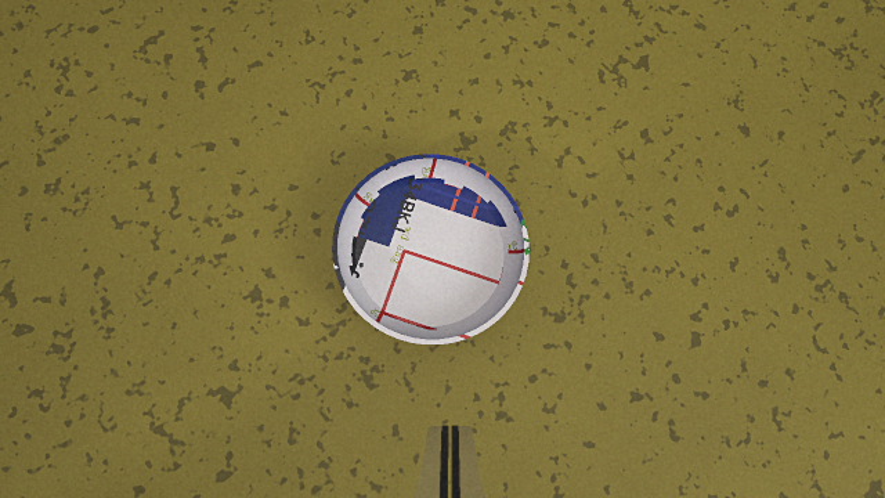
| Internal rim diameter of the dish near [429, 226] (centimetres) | 6.0 |
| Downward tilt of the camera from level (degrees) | 75 |
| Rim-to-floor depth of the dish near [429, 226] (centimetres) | 0.9 |
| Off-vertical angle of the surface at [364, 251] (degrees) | 90 |
